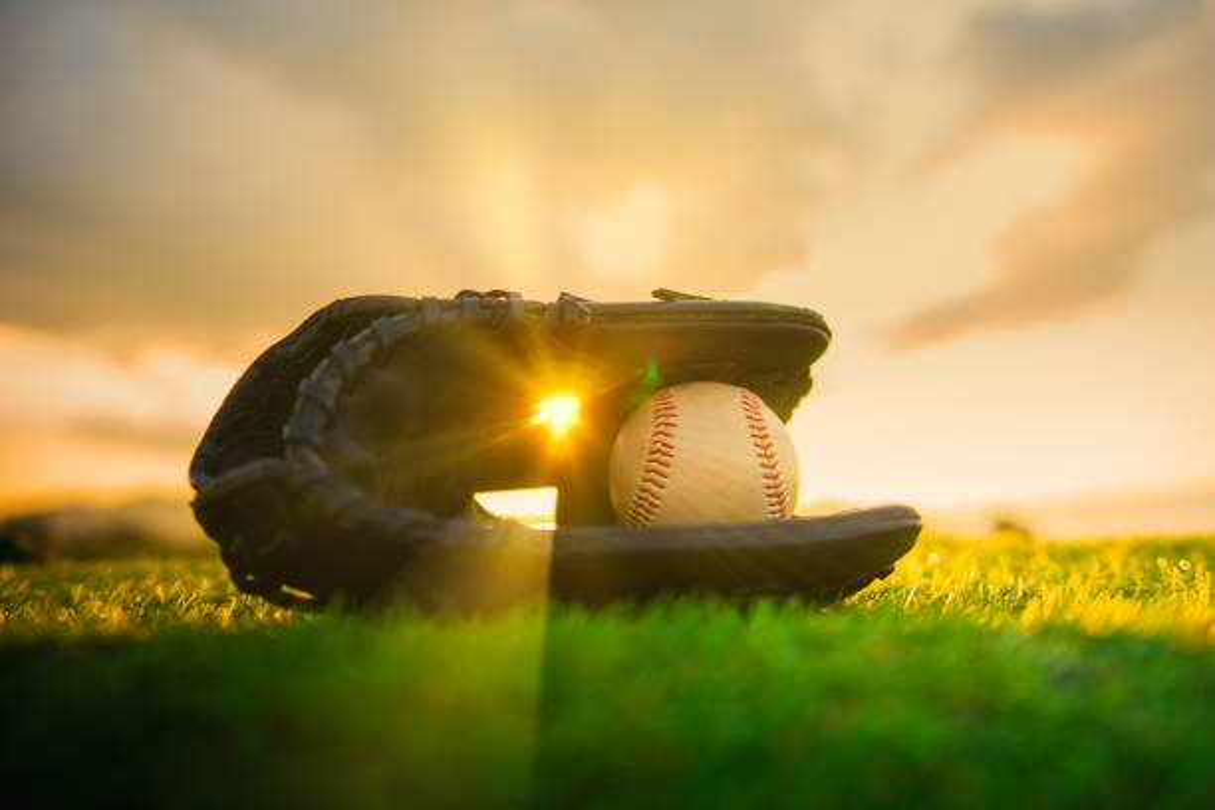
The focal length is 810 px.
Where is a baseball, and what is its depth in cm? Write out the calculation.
Pixel: (703, 459)
Opposite edges: (610, 463), (795, 455)
Size in pixels = sqrt((795 - 610)^2 + (463 - 455)^2) = 185 px
Real size ≈ 7.6 cm
Depth = focal length * real size / size in pixels = 810 * 7.6 / 185 = 33.3 cm
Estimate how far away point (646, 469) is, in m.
0.335
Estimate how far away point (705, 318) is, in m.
0.329
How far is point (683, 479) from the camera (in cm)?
32.7
